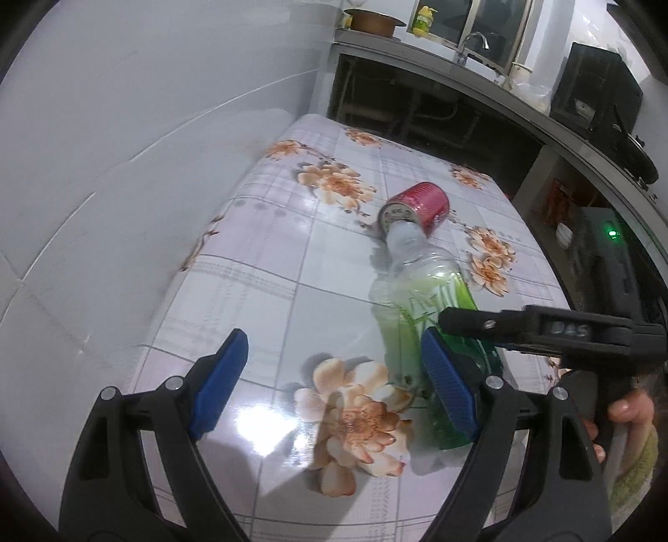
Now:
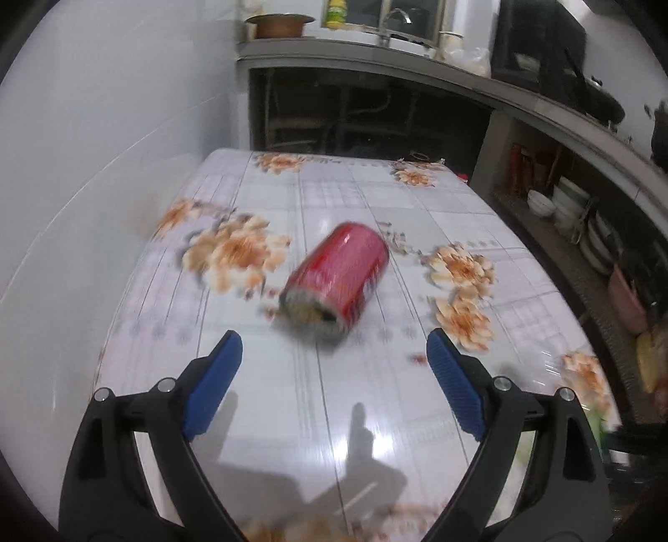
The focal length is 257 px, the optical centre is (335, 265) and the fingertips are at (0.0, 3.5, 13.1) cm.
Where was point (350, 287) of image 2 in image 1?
[428, 212]
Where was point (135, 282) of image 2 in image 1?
[255, 179]
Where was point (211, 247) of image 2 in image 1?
[318, 176]
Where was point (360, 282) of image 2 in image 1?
[433, 213]
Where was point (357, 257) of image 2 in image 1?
[433, 199]
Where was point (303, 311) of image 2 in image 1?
[396, 220]
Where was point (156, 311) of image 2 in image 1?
[277, 200]
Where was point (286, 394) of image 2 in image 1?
[375, 273]
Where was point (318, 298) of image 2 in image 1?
[411, 210]
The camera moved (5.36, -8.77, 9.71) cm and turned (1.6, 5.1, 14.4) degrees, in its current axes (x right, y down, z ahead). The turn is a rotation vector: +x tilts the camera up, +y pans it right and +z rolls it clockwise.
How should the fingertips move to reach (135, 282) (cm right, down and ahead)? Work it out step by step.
Same point in image 1: (255, 179)
Lens distortion: too large to triangulate
Estimated depth ≈ 20.9 cm
Right of the camera ≈ -21.1 cm
Down from the camera ≈ 1.7 cm
From the fingertips = (right, down, depth) − fingertips = (-21.1, 1.7, 20.9) − (0.0, 3.5, 13.1) = (-21.1, -1.8, 7.8) cm
Between the fingers? no
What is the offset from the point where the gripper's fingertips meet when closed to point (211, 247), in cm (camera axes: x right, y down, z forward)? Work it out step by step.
Same point in image 1: (318, 176)
Lens distortion: too large to triangulate
Estimated depth ≈ 26.7 cm
Right of the camera ≈ -14.1 cm
Down from the camera ≈ -2.1 cm
From the fingertips = (right, down, depth) − fingertips = (-14.1, -2.1, 26.7) − (0.0, 3.5, 13.1) = (-14.1, -5.6, 13.6) cm
Between the fingers? no
